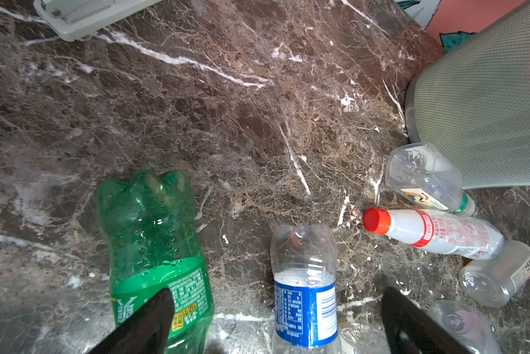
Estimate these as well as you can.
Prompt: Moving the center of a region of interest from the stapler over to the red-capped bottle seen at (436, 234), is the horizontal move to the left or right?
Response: right

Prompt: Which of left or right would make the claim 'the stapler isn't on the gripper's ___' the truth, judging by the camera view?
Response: right

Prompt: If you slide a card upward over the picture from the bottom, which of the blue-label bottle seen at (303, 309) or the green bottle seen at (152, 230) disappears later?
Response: the green bottle

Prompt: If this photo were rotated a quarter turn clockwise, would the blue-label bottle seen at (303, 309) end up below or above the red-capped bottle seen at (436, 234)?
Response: above

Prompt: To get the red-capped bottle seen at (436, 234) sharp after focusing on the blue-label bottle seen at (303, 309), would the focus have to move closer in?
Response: no

